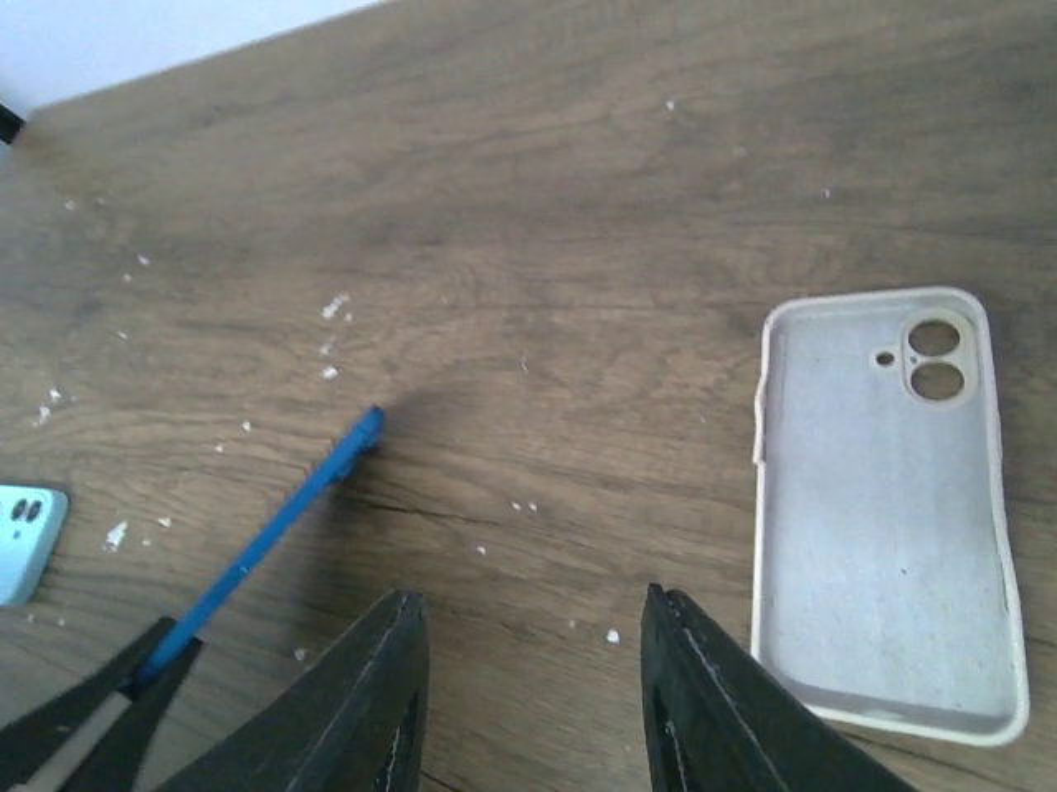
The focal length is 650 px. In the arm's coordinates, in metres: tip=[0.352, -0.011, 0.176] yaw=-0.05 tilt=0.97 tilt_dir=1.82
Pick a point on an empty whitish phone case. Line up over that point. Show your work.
Empty whitish phone case: pixel (886, 513)
Spot straight below the gripper: (712, 685)
Offset right in the image ≈ 0.066 m
Offset up in the image ≈ 0.052 m
Image right, in the arm's axes = (cos(yaw), sin(yaw)) = (cos(-0.05), sin(-0.05)) = (0.999, -0.050)
Image up, in the arm's axes = (-sin(yaw), cos(yaw)) = (0.050, 0.999)
Move = offset right × image right + offset up × image up = 0.066 × (0.999, -0.050) + 0.052 × (0.050, 0.999) = (0.069, 0.049) m
Goal = tip + move = (0.352, -0.011) + (0.069, 0.049) = (0.421, 0.038) m
Distance to move = √(0.069² + 0.049²) = 0.085 m
Lined up already (within 0.02 m)? 0.085 ≥ 0.02, so no
